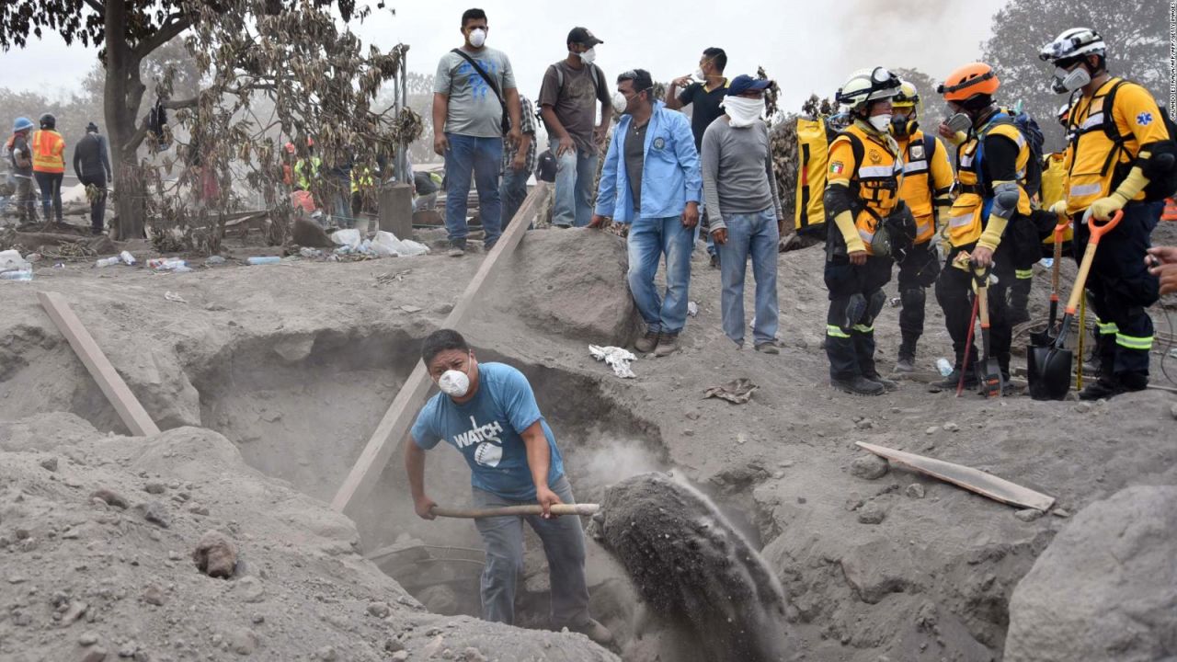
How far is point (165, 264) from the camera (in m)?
8.078
